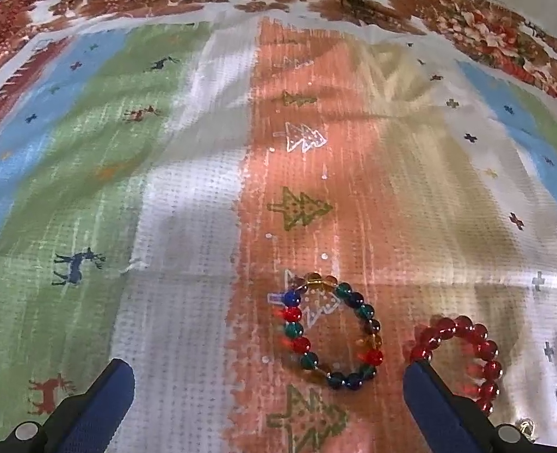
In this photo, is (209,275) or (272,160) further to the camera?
(272,160)

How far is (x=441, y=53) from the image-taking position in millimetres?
450

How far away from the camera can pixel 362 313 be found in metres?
0.185

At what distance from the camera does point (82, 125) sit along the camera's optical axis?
0.263 metres

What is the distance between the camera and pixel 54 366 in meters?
0.143

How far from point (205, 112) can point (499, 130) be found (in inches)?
12.99

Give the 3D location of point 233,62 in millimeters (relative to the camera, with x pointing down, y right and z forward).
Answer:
(-182, -47, 334)

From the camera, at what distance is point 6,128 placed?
0.862 feet

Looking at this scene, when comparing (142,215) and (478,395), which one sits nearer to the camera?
(478,395)

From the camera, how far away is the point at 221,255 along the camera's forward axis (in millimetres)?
199

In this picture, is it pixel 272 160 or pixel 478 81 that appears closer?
pixel 272 160

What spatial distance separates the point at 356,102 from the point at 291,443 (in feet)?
0.986

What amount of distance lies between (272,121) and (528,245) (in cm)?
24.3

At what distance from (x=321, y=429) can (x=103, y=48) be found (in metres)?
0.486

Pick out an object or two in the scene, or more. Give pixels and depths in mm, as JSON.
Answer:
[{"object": "striped cloth", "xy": [181, 216], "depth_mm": 211}, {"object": "brown floral sheet", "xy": [371, 10], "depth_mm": 507}]

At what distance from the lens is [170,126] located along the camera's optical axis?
0.269 m

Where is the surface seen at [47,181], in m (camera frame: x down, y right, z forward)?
(-0.043, -0.183, 0.220)

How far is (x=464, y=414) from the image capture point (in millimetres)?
69
